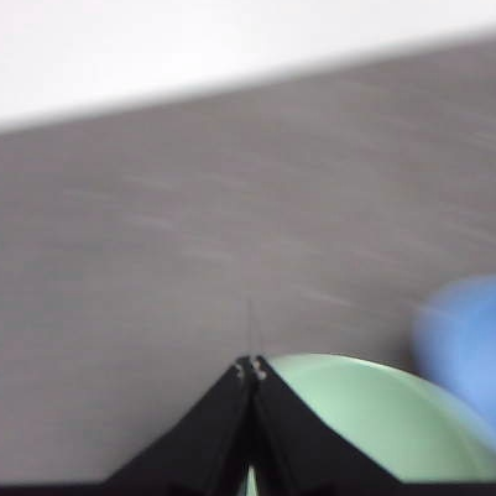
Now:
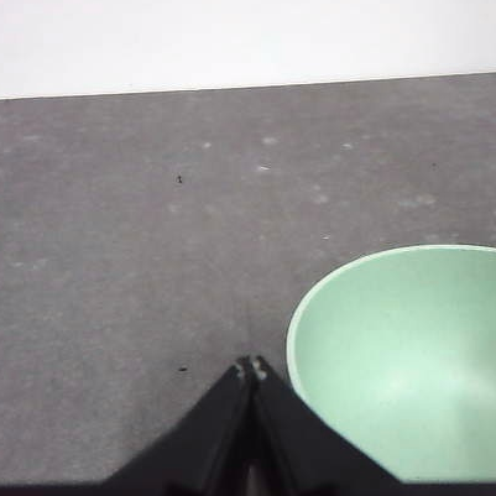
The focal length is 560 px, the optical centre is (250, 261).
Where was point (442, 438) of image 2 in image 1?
out of view
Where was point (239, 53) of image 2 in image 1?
[95, 78]
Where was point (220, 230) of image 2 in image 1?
[105, 307]
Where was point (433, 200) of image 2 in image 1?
[288, 242]
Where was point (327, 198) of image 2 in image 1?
[197, 252]
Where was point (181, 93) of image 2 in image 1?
[42, 124]
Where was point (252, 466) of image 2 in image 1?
on the gripper
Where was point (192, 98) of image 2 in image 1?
[55, 130]
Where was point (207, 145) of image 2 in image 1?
[79, 196]
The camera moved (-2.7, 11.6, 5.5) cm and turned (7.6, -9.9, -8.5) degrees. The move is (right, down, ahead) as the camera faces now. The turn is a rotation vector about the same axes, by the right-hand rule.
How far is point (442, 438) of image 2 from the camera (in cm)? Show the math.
Match in image 1: out of view, so can't triangulate
Depth by eye ≈ 25.3 cm
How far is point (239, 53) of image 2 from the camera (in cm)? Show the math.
Match in image 1: (95, 78)
Lens distortion: small
With the camera's turn undone = (95, 78) rotated by (-7.6, 9.9, 8.5) degrees = (220, 149)
Disparity in y = 149 − 53 = 96 px
Pixels from centre = 149 − 261 = -112 px
Depth = (focal length × move down − pixels from centre × move ahead) ÷ disparity = (560 × 11.6 − (-112) × 5.5) ÷ 96 = (6496 − (-616)) ÷ 96 = 7112 ÷ 96 = 74.1 cm
